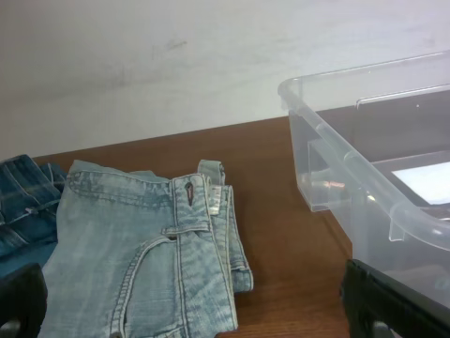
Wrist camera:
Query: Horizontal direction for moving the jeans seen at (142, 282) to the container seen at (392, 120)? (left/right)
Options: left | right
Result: right
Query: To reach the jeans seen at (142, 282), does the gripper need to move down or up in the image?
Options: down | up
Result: down
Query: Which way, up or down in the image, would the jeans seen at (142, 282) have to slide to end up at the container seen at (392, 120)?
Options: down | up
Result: up
